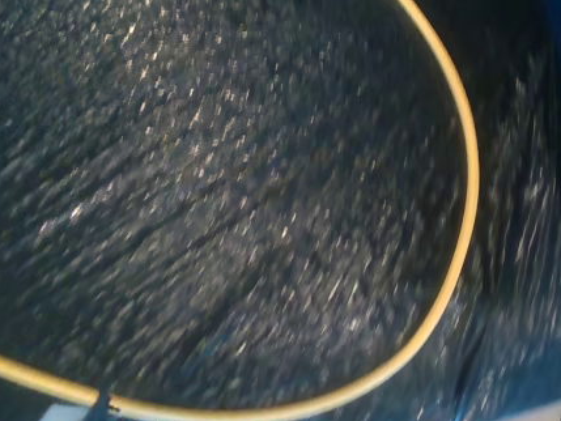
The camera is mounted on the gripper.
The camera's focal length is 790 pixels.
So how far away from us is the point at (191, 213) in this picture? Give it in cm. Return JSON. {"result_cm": 40.3}
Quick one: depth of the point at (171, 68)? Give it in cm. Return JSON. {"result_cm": 42.6}
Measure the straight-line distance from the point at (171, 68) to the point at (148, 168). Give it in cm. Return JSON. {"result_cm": 5.7}
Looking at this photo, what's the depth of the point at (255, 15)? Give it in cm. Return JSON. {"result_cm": 43.6}
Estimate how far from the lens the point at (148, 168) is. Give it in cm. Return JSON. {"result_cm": 40.7}
